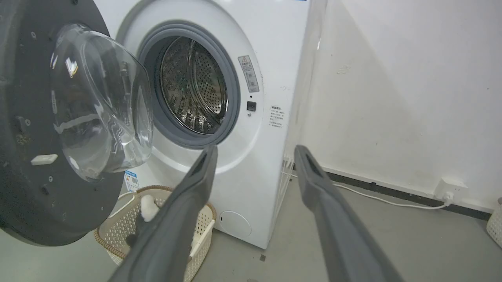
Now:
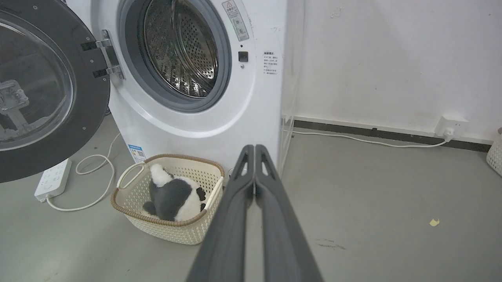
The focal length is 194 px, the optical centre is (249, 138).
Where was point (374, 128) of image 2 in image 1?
[373, 182]
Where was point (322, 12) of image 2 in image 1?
[330, 68]
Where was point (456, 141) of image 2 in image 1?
[455, 206]
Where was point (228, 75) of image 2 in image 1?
[235, 120]
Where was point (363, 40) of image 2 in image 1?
[367, 98]
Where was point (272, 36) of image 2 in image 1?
[281, 93]
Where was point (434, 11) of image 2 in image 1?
[436, 80]
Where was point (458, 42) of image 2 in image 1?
[458, 110]
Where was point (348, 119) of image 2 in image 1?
[348, 169]
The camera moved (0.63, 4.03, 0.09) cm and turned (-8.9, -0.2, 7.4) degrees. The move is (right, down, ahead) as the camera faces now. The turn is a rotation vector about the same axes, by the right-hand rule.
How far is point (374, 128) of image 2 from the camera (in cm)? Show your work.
Match in image 1: (373, 182)
Lens distortion: small
Corrected for the turn = (373, 182) rotated by (8.9, 0.2, -7.4) degrees = (375, 135)
Parallax in y = 135 − 128 = 7 px, too small to triangulate
Depth by eye ≈ 94.3 cm
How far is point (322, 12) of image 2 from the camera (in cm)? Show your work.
Match in image 1: (330, 68)
Lens distortion: small
Corrected for the turn = (330, 68) rotated by (8.9, 0.2, -7.4) degrees = (325, 20)
Parallax in y = 20 − 12 = 8 px, too small to triangulate
Depth by eye ≈ 76.4 cm
